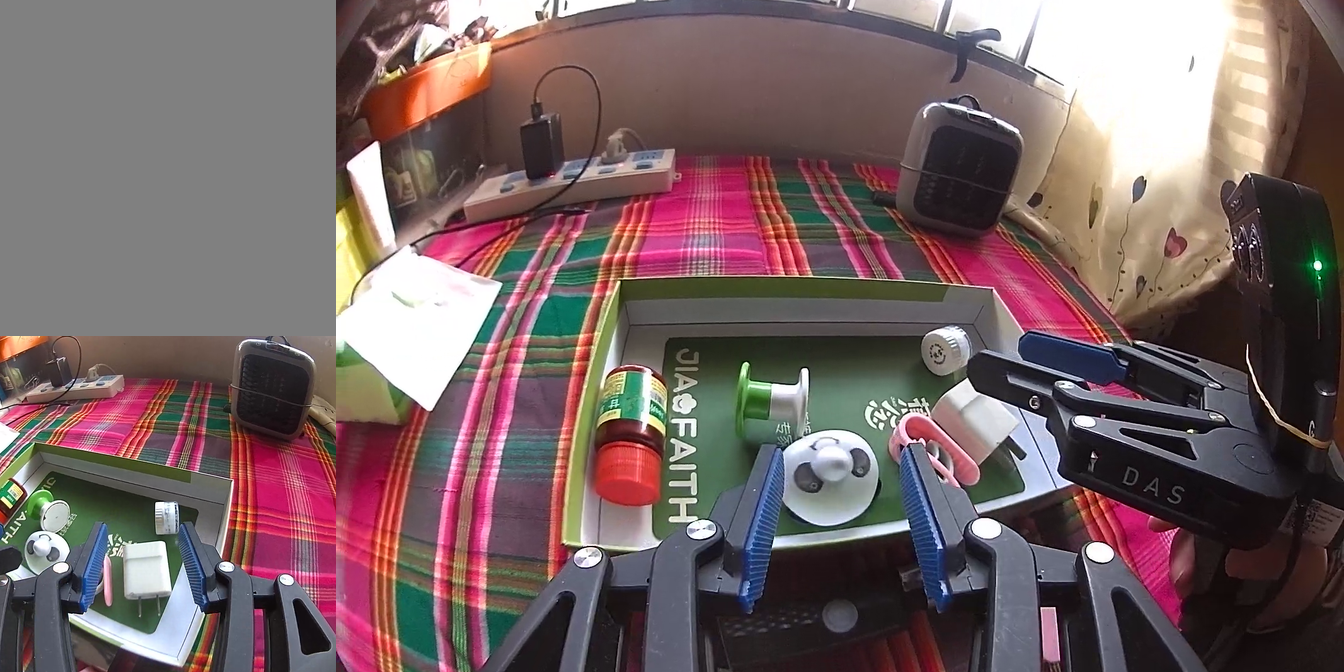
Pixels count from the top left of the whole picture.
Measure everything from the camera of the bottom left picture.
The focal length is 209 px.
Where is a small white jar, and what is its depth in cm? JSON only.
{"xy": [167, 518], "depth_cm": 15.8}
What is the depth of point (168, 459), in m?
0.247
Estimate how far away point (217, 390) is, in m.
0.383
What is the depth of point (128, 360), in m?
0.500
